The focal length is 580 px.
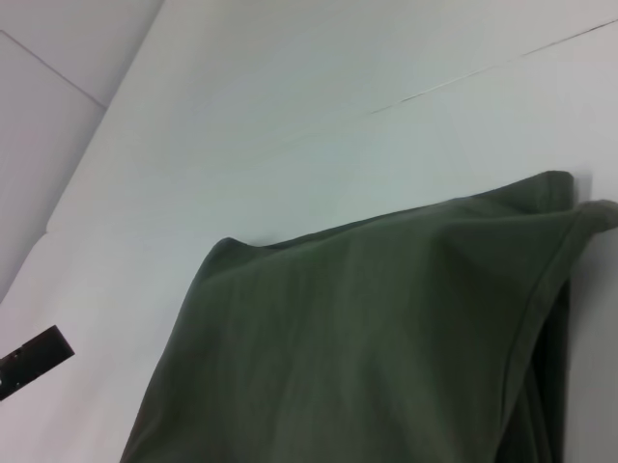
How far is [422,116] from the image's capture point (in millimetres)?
369

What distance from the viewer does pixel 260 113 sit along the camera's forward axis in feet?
1.746

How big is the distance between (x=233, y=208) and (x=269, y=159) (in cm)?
5.0

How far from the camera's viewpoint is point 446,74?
37.6 cm

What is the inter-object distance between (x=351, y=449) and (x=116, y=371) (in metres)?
0.262

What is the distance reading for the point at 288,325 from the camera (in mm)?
336

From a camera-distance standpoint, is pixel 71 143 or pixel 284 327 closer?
pixel 284 327

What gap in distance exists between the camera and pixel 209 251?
453 millimetres

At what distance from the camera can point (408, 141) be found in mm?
365

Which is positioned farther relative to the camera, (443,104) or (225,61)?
(225,61)

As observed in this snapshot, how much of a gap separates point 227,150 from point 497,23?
26.4cm

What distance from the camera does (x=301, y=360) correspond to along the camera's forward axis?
31.3cm

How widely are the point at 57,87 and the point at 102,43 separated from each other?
113 millimetres

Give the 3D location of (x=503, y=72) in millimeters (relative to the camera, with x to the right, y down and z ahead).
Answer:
(109, -93, 340)

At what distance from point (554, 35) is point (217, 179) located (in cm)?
29.7

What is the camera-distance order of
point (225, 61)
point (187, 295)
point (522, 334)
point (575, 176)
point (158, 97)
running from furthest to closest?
point (158, 97) > point (225, 61) > point (187, 295) > point (575, 176) > point (522, 334)

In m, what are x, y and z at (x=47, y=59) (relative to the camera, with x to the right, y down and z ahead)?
(-0.391, -0.257, 0.866)

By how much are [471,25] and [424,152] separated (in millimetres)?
103

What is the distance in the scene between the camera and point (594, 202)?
0.837 ft

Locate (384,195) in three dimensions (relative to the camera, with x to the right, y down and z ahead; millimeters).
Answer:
(42, -24, 351)

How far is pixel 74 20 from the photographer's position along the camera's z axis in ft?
2.960

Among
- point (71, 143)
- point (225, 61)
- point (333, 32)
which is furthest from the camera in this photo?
point (71, 143)

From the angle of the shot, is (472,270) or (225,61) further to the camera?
(225,61)
